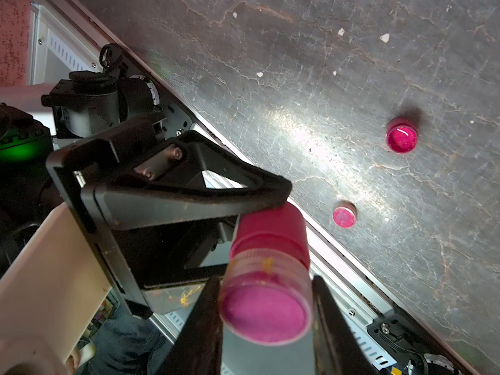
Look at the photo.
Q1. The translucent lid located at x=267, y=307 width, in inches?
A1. 1.2 in

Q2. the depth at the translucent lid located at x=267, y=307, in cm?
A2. 8.4 cm

